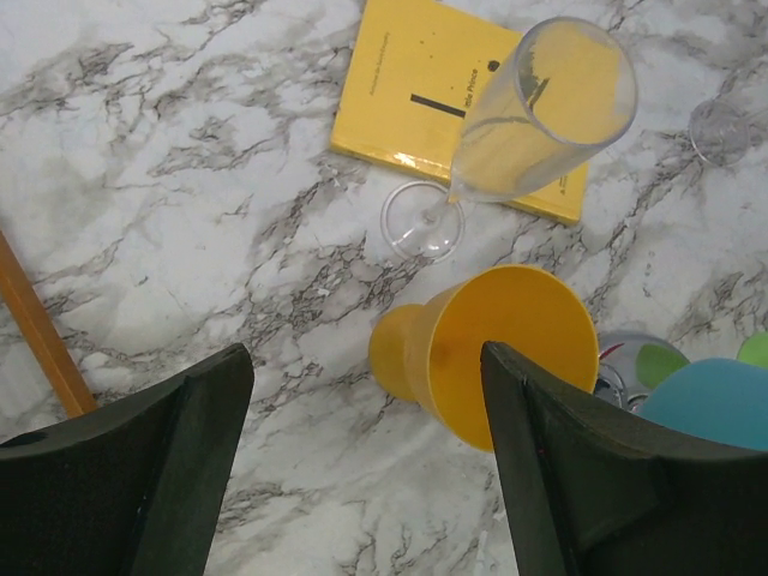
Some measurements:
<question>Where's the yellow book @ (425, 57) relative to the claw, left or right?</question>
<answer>My answer: right.</answer>
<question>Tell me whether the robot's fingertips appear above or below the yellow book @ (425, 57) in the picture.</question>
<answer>In the picture, the robot's fingertips are below the yellow book @ (425, 57).</answer>
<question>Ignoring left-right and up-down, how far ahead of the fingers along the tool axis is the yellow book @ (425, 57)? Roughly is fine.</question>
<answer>About 0.31 meters.</answer>
